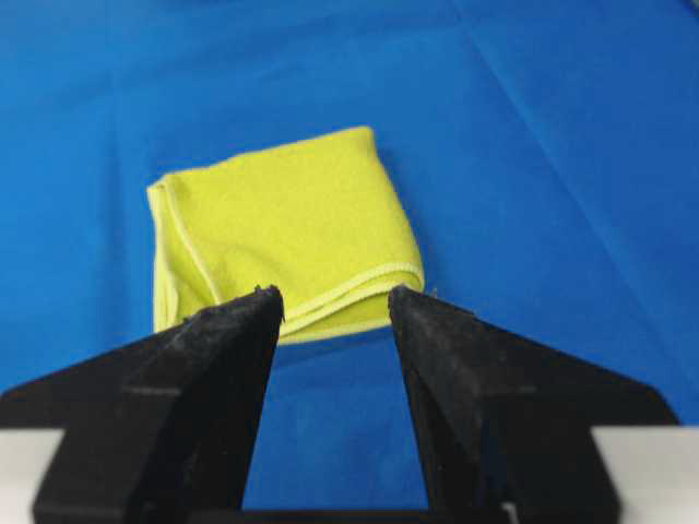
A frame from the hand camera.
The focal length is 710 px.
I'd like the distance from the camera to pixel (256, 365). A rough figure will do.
13 cm

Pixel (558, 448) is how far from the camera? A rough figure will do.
8 cm

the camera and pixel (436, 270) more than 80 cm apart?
No

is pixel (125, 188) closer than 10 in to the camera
No

